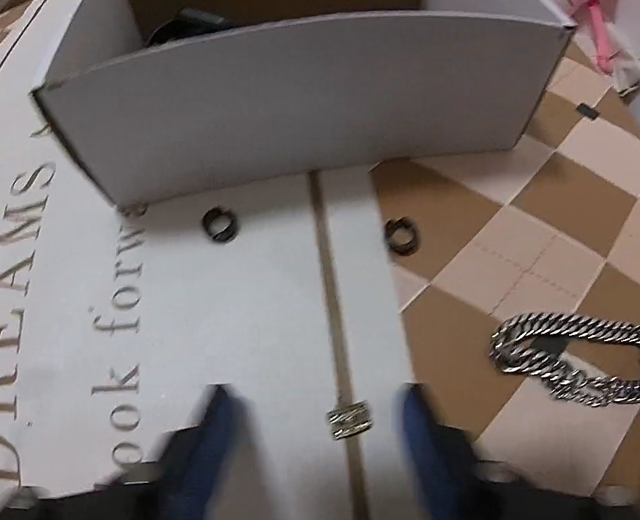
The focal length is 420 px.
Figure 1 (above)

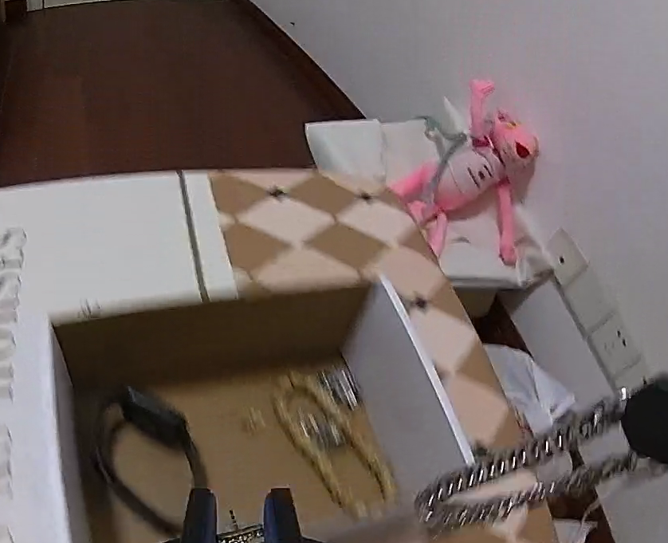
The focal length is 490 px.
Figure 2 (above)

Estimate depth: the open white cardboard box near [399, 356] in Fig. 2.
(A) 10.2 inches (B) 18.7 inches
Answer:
A
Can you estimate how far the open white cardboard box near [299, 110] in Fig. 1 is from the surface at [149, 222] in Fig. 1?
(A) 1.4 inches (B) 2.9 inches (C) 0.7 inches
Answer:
B
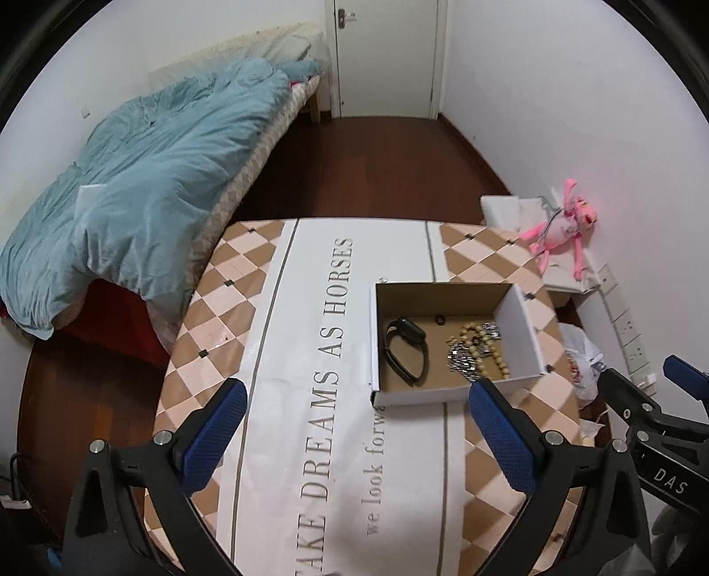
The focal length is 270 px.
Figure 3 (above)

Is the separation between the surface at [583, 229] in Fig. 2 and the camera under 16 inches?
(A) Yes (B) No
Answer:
B
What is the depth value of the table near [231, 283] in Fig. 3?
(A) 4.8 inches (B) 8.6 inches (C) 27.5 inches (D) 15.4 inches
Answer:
D
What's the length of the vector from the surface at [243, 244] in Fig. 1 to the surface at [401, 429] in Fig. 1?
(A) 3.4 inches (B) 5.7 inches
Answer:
A
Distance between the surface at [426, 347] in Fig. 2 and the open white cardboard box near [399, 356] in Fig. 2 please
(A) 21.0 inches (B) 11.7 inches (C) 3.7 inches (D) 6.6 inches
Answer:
C
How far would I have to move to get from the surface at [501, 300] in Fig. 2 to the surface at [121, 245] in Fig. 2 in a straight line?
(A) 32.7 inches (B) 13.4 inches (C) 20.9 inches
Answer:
A
